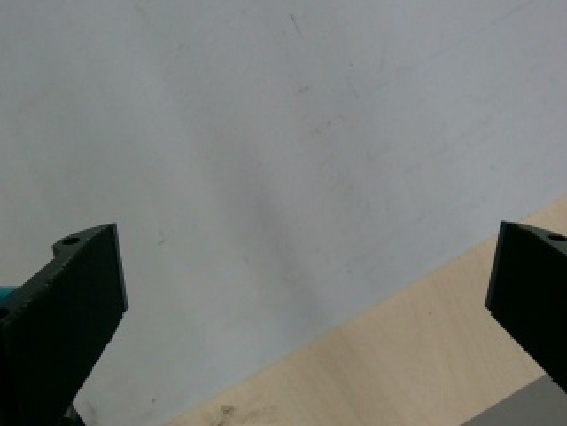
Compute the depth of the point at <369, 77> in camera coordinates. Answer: 25 centimeters
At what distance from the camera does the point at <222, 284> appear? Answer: 24 centimeters
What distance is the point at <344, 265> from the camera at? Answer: 25 centimeters
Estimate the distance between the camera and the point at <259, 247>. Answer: 24 centimeters
